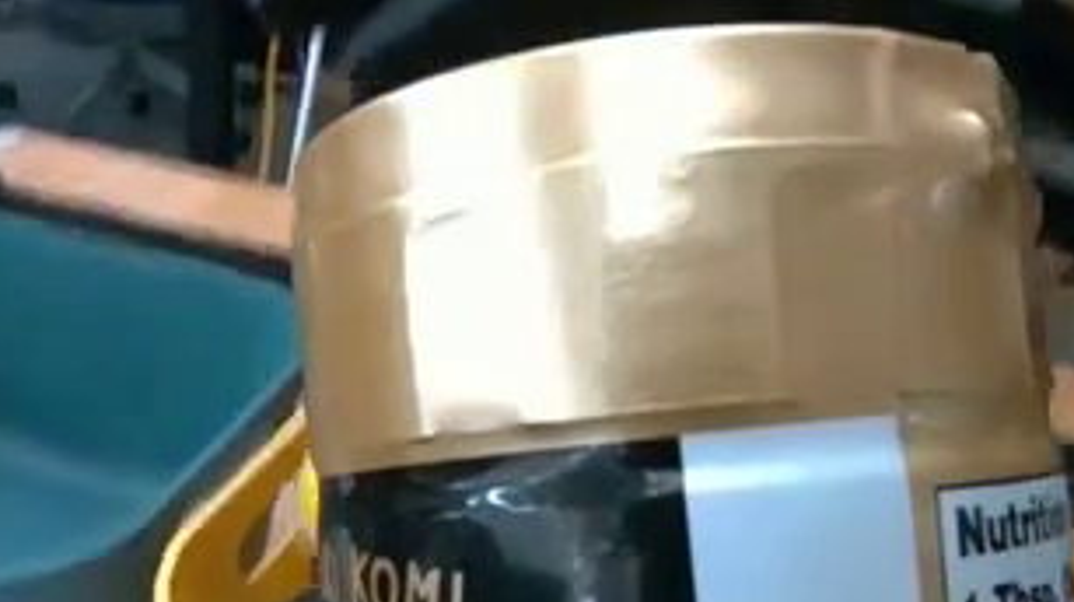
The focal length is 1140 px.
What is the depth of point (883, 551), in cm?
6.9
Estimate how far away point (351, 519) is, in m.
0.079
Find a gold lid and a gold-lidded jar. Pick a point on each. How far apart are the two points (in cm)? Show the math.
Gold lid: pixel (680, 225), depth ≈ 6.9 cm
Gold-lidded jar: pixel (697, 516), depth ≈ 6.8 cm
Offset across the image ≈ 1.8 cm
Depth offset = 6.9 - 6.8 = 0.1 cm
Total distance = sqrt(offset across the image^2 + depth offset^2) = sqrt(1.8^2 + 0.1^2) = 1.8 cm
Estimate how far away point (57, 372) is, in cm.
37.0
